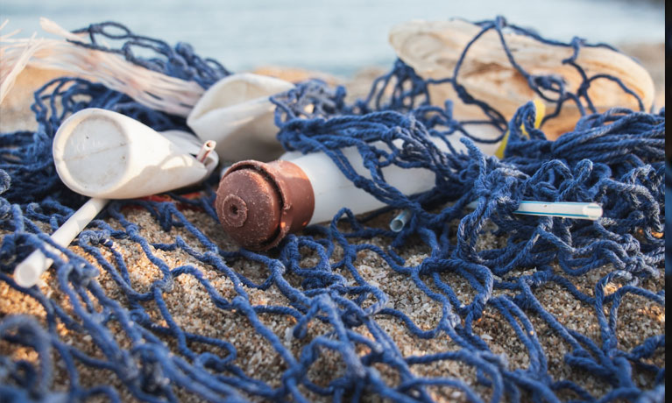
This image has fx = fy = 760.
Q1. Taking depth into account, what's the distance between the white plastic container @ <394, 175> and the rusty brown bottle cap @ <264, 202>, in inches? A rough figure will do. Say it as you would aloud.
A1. three inches

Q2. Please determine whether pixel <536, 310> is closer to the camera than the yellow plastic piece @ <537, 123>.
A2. yep

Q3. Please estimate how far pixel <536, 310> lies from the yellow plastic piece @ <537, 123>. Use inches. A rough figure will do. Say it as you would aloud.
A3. five inches

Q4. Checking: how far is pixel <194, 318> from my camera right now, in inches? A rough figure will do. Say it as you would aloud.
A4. eleven inches

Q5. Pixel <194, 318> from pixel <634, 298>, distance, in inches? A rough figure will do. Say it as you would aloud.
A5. seven inches

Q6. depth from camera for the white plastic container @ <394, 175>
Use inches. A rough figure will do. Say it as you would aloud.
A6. fourteen inches

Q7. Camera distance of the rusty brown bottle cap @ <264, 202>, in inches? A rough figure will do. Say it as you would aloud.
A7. twelve inches

